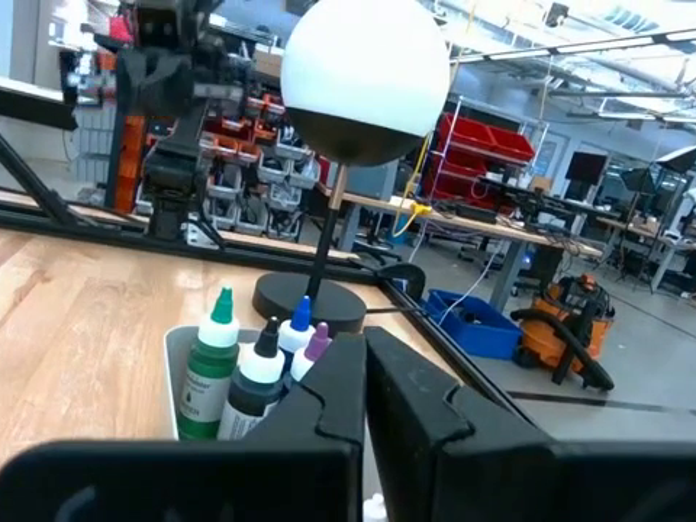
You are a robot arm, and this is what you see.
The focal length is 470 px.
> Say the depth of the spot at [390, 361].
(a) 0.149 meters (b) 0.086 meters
b
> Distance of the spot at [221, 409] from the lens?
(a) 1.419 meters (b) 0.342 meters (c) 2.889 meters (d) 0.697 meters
b
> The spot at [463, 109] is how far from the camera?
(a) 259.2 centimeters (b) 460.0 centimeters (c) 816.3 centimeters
b
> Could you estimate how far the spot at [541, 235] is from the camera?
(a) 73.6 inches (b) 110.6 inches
b
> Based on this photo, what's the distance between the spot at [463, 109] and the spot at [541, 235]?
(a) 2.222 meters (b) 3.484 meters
a
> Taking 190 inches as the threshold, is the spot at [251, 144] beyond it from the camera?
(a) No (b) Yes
a
